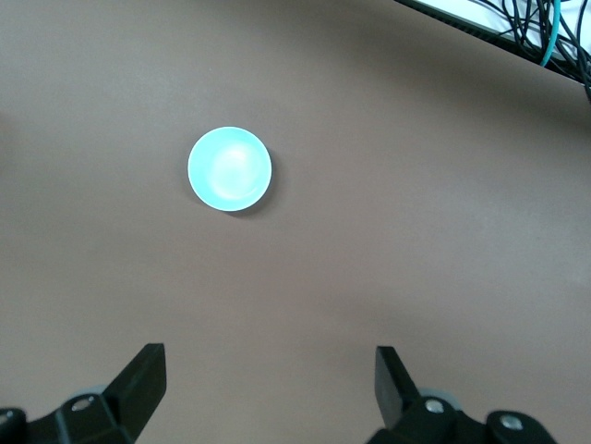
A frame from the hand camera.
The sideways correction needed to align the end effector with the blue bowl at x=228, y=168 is 9.2 cm to the left.
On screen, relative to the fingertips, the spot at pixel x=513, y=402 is lower.
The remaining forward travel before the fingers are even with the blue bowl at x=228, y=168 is 39.9 cm.
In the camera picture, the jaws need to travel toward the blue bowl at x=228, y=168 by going up.
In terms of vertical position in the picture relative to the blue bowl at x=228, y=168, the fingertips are further down.
